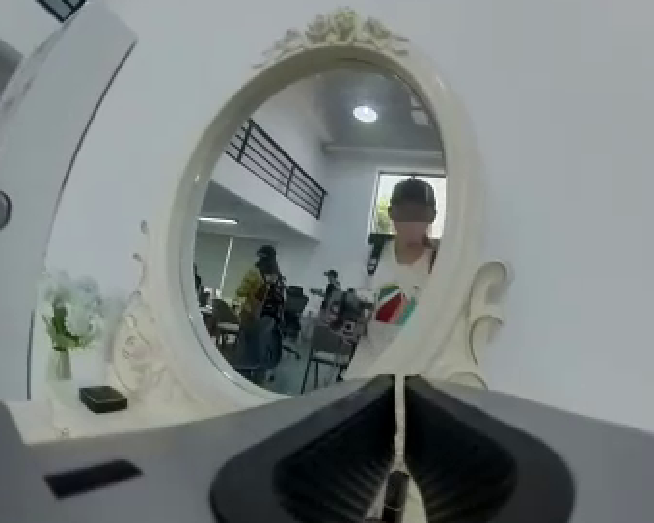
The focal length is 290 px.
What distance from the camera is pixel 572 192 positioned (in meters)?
0.290

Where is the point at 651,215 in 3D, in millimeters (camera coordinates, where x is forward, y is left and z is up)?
(247, -450, 58)

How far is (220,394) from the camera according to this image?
416 mm

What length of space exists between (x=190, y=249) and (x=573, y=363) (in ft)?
2.060

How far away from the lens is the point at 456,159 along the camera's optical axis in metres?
0.335

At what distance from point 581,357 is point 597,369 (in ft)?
0.095

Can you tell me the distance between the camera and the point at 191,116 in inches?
22.07

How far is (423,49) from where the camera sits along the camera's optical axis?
0.387 metres

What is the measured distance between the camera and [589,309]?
264 mm

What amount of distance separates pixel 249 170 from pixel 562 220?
527 mm

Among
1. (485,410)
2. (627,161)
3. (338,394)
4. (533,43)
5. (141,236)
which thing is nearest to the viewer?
(485,410)

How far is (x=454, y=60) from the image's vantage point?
1.220 feet

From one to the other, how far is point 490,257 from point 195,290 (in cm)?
47.7

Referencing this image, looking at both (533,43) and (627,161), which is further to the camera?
(533,43)

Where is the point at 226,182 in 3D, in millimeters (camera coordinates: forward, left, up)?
(554, 196, 148)

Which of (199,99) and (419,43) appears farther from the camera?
(199,99)

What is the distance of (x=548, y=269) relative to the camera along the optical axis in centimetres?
28.7
